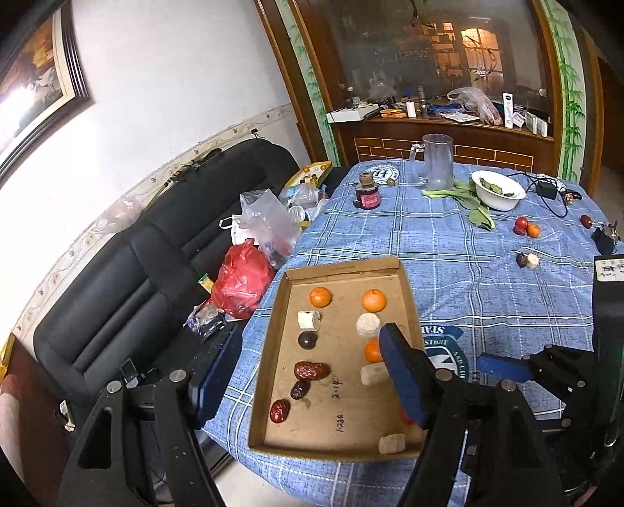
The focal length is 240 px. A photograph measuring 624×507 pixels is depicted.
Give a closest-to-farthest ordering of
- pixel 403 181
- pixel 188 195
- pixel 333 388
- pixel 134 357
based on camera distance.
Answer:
1. pixel 333 388
2. pixel 403 181
3. pixel 134 357
4. pixel 188 195

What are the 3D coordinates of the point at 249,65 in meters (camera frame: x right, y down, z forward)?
(-0.430, -1.377, 1.209)

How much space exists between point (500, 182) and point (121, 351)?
146.2 centimetres

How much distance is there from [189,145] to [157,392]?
1411mm

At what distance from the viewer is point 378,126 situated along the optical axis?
1054 mm

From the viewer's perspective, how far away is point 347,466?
0.652 ft

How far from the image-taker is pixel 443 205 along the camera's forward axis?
20.02 inches

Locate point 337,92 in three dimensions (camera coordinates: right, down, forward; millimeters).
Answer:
(156, -1005, 1149)

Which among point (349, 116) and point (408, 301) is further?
point (349, 116)

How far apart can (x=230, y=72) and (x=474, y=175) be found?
60.84 inches

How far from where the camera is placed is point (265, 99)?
1.39 meters

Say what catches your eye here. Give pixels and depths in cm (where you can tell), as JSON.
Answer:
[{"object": "white bowl", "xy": [497, 191]}, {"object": "small red jar", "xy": [367, 195], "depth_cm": 55.2}, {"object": "pale chunk", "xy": [533, 261]}, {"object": "glass mug", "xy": [438, 162]}, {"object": "black sofa", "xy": [156, 250], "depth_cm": 90.5}, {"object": "cardboard tray", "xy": [408, 296], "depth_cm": 33.8}]

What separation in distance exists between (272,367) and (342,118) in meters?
1.25

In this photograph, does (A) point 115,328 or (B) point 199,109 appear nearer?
(A) point 115,328

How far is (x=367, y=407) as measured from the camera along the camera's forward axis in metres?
0.25

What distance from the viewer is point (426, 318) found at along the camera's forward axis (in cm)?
32.6

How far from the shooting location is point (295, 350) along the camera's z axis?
33.9cm

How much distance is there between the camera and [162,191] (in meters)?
1.03
